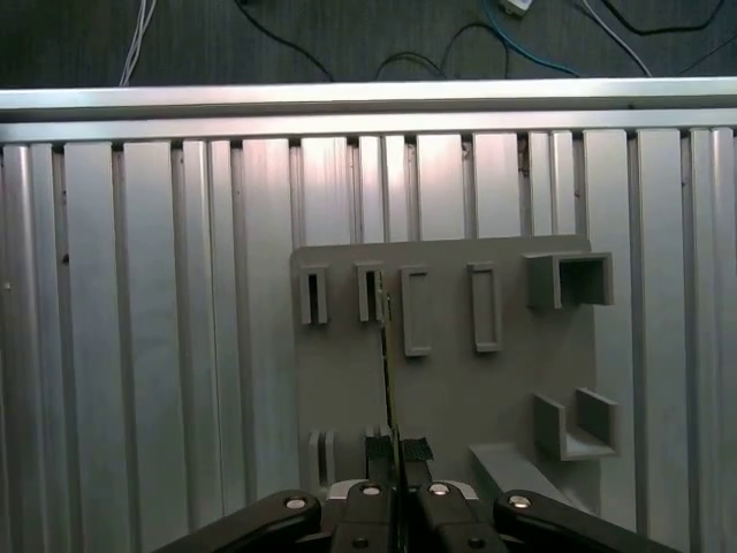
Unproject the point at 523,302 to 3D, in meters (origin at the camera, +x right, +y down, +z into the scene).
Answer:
(0.107, 0.013, 0.311)

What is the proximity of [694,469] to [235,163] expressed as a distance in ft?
1.295

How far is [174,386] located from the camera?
0.308 meters

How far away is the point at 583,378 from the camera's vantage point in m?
0.314

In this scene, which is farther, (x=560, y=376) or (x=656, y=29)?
(x=656, y=29)

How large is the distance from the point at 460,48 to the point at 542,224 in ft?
3.264

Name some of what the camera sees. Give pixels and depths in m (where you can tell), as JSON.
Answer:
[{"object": "grey holder plate", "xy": [461, 393], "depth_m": 0.310}, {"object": "ram", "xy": [386, 357]}]

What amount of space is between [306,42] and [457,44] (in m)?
0.378

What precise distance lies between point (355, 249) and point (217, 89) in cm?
14.4

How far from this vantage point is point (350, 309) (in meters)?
0.306

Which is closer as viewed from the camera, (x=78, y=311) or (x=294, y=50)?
(x=78, y=311)

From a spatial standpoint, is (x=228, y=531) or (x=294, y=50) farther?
(x=294, y=50)

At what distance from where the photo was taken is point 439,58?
113.9 centimetres

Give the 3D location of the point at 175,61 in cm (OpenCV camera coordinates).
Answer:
(-47.1, -54.7, 111.6)

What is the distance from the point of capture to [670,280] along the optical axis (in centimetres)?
32.4

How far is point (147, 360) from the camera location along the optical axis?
1.009 feet

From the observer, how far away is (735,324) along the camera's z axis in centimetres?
32.7

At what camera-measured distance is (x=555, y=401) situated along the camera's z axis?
313mm
